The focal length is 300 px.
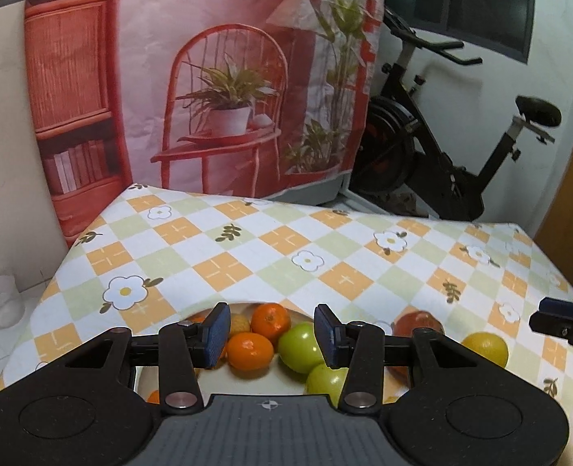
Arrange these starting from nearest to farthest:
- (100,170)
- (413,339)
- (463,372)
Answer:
(463,372) < (413,339) < (100,170)

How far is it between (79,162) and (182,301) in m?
0.497

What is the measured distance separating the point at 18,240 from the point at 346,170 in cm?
140.3

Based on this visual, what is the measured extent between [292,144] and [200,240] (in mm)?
743

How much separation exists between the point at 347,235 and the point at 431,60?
4.479ft

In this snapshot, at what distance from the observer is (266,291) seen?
356 mm

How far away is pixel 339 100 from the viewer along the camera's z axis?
3.682 feet

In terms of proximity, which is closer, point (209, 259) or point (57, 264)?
point (209, 259)

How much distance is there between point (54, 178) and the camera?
0.540 m

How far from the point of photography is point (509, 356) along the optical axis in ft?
0.957

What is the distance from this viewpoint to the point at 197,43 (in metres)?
0.632

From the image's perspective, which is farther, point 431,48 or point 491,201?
point 491,201

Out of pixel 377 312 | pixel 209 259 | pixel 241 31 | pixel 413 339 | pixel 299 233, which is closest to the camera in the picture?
pixel 413 339

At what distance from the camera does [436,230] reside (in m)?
0.524

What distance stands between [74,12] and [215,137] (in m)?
0.532

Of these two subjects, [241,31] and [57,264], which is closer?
[241,31]

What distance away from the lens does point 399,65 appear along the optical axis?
115.5cm

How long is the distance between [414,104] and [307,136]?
1.792 ft

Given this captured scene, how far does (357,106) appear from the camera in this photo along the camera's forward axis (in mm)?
1211

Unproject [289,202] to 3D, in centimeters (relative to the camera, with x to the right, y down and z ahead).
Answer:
(1.3, -12.3, 123.1)

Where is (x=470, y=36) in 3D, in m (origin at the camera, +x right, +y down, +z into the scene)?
(0.983, -1.034, 1.132)

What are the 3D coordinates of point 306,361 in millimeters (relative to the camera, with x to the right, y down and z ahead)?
(18, 110, 245)

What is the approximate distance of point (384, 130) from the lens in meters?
1.321
